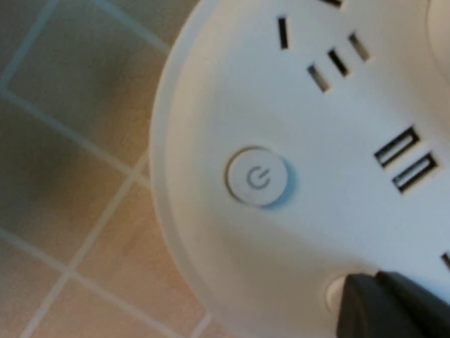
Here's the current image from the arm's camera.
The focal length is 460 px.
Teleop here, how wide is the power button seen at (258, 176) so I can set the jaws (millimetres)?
The power button seen at (258, 176): about 15 mm.
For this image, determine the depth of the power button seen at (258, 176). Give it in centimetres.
The camera is 11.2 cm from the power button seen at (258, 176).
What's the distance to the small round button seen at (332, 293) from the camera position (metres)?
The depth is 0.121 m.
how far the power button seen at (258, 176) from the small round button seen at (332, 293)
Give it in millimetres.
roughly 38 mm
